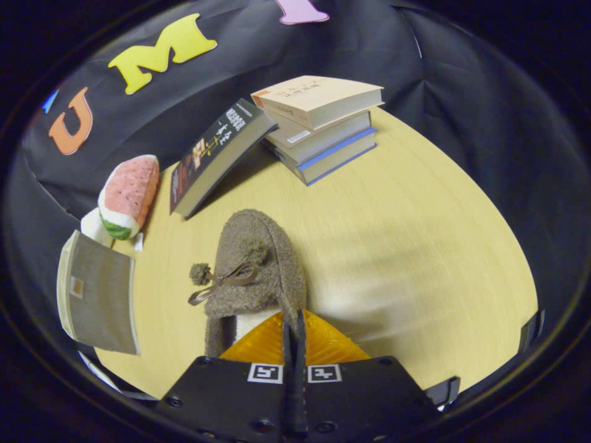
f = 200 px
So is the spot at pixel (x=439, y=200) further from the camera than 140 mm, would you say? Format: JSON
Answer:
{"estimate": true}
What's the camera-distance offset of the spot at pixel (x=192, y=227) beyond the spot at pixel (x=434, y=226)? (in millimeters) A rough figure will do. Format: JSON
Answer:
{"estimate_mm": 135}
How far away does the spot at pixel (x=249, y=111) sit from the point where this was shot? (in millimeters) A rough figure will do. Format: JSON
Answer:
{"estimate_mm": 286}
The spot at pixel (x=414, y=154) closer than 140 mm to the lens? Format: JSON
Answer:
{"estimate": false}
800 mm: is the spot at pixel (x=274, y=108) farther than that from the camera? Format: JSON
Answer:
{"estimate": false}
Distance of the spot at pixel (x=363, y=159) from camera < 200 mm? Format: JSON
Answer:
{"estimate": false}
